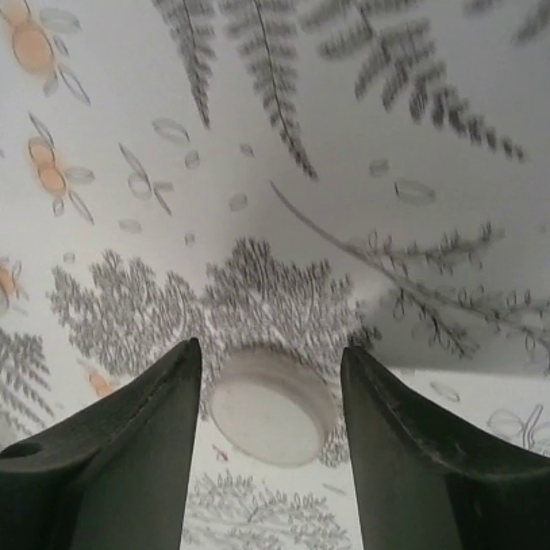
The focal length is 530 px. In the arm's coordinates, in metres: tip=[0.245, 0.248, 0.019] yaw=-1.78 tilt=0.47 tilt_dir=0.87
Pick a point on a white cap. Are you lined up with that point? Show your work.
White cap: pixel (272, 406)
Where the gripper would land: (283, 335)
Offset right in the picture ≈ 0.002 m
Offset up in the picture ≈ -0.016 m
Picture right, in the arm's axes = (cos(yaw), sin(yaw)) = (cos(-1.78), sin(-1.78)) = (-0.208, -0.978)
Picture up, in the arm's axes = (-sin(yaw), cos(yaw)) = (0.978, -0.208)
Move = offset right * picture right + offset up * picture up = 0.002 * (-0.208, -0.978) + (-0.016) * (0.978, -0.208) = (-0.016, 0.001) m
Target = tip + move = (0.245, 0.248) + (-0.016, 0.001) = (0.229, 0.249) m
Distance to move = sqrt((-0.016)^2 + 0.001^2) = 0.016 m
Lined up (within 0.02 m)? 0.016 < 0.02, so yes
